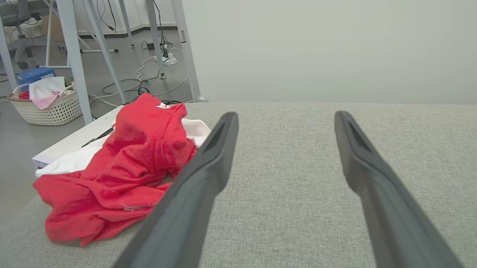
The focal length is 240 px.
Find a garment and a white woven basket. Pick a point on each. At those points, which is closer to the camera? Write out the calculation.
Garment: pixel (100, 197), depth ≈ 22.9 cm
White woven basket: pixel (62, 112), depth ≈ 112.0 cm
Compare the depths: 22.9 < 112.0
Answer: garment
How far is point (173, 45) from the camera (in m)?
2.370
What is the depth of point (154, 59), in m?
1.997
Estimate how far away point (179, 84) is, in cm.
155.8
